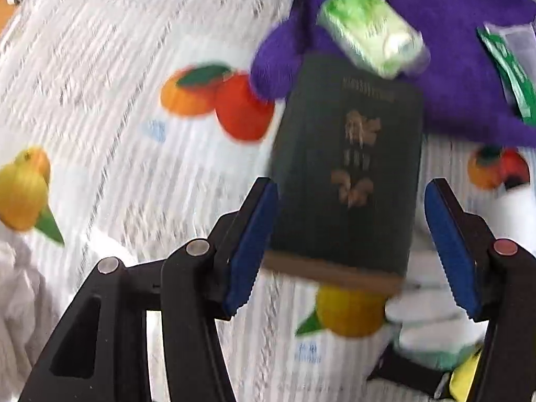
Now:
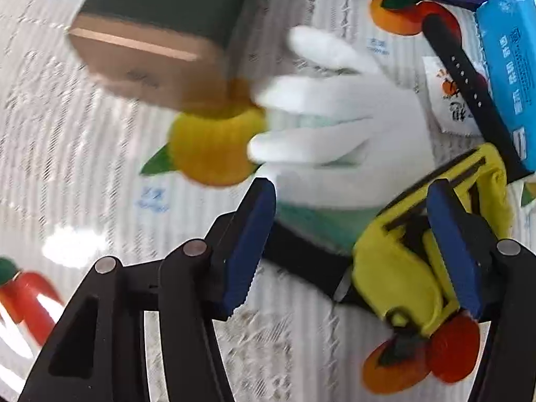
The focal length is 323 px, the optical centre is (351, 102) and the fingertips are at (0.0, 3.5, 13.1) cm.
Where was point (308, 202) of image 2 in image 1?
[429, 345]
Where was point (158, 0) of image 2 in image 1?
[351, 241]
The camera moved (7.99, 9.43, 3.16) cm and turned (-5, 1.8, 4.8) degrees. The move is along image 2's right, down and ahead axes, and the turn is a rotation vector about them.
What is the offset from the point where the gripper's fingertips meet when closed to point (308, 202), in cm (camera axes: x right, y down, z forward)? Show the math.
In image 1: (429, 345)
Lens distortion: too large to triangulate
Depth ≈ 14.9 cm
Right of the camera ≈ -2.0 cm
Down from the camera ≈ 4.8 cm
From the fingertips = (right, down, depth) - fingertips = (-2.0, 4.8, 14.9) - (0.0, 3.5, 13.1) = (-2.0, 1.3, 1.8) cm
Is that point where the fingertips would close? maybe
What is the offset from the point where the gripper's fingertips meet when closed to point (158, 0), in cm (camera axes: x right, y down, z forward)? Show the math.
In image 1: (351, 241)
Lens distortion: too large to triangulate
Depth ≈ 11.3 cm
Right of the camera ≈ -8.1 cm
Down from the camera ≈ -4.3 cm
From the fingertips = (right, down, depth) - fingertips = (-8.1, -4.3, 11.3) - (0.0, 3.5, 13.1) = (-8.1, -7.8, -1.8) cm
Is that point where the fingertips would close? no
